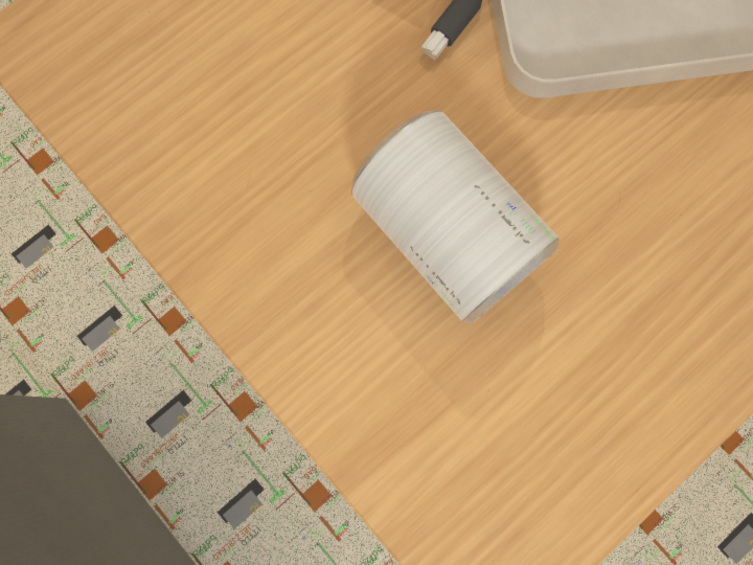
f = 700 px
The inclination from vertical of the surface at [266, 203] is 90 degrees.
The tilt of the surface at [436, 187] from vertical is 81 degrees.
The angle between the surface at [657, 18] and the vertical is 90 degrees.
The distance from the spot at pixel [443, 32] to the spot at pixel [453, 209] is 6.0 inches.
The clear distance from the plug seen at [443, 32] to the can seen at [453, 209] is 2.4 inches.
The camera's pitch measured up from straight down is 11 degrees.
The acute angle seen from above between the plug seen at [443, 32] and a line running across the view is 54 degrees.
